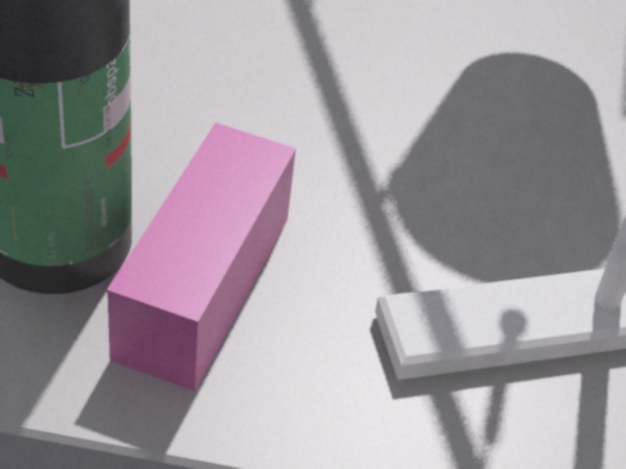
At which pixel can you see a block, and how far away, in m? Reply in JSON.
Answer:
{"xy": [200, 256], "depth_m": 0.419}

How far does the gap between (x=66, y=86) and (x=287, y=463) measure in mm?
136

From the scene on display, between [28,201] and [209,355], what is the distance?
0.254 feet

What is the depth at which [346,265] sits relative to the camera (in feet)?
1.547

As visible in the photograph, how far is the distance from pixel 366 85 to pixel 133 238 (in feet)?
0.423

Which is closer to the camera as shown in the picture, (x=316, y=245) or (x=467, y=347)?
(x=467, y=347)

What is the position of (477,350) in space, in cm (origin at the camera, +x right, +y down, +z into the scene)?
(5.5, 3.9, 43.6)

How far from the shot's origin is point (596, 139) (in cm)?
53.2

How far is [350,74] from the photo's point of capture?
0.545 meters

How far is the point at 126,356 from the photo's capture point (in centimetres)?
42.7

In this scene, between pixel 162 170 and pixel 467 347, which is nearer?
pixel 467 347

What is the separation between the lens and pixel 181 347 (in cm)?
41.3

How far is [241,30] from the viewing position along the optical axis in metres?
0.558

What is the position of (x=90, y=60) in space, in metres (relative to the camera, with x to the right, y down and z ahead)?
(-0.065, -0.051, 0.382)

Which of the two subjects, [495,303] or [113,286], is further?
[495,303]

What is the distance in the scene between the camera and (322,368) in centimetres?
43.8

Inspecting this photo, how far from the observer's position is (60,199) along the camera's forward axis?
16.39 inches

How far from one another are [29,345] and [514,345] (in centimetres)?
16.3
